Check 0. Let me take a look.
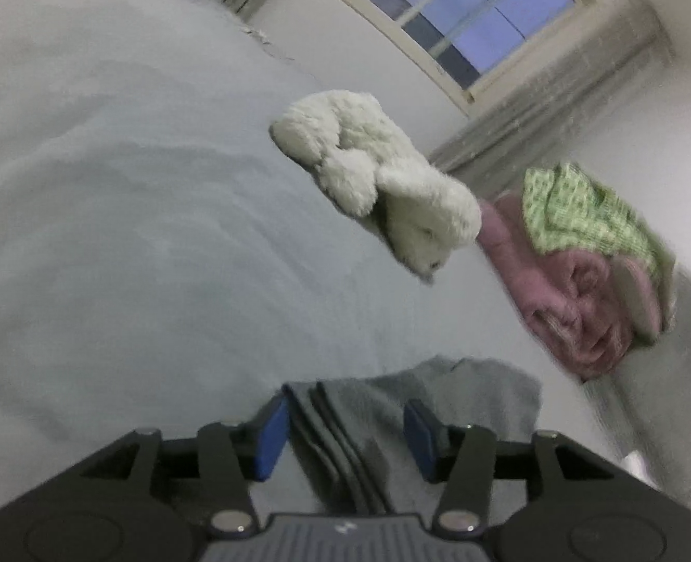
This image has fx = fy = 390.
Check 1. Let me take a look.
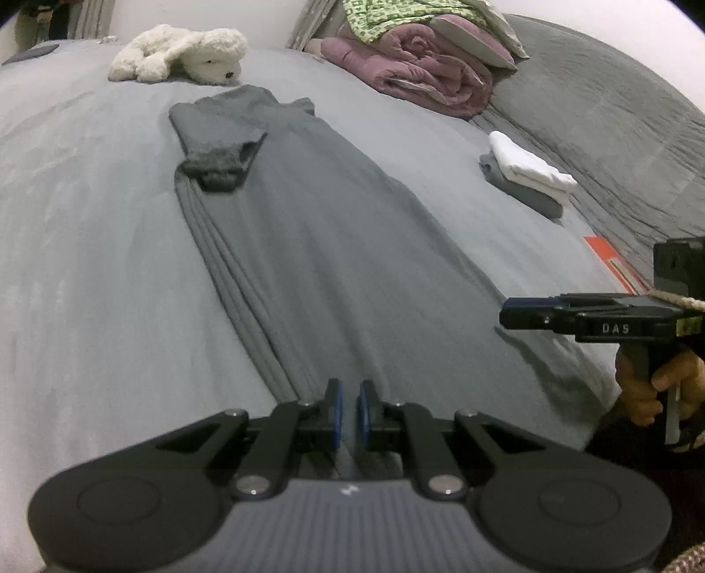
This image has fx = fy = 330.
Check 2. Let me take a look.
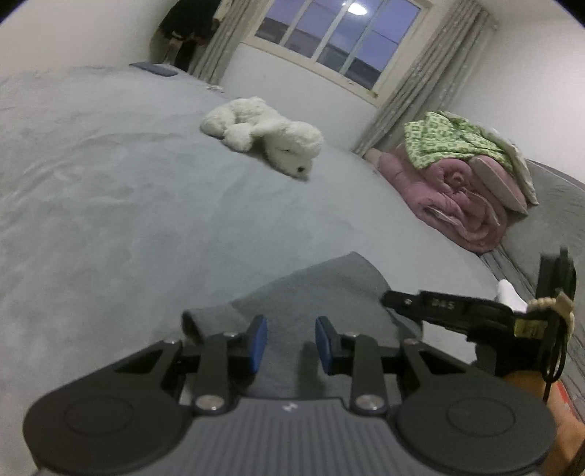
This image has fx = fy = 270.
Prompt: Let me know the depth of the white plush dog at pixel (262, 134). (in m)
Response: 0.53

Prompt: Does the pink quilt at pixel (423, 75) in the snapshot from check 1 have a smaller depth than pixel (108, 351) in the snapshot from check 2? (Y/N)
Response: N

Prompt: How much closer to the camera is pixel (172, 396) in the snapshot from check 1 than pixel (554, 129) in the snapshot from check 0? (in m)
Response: 2.01

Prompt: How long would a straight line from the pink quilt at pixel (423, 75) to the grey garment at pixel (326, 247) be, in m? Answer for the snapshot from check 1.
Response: 1.06

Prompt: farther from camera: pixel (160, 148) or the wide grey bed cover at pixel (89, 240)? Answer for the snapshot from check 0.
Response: pixel (160, 148)

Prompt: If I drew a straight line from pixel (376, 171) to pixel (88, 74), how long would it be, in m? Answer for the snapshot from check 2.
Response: 1.38

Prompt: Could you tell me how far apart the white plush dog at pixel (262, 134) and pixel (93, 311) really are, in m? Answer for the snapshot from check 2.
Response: 0.48

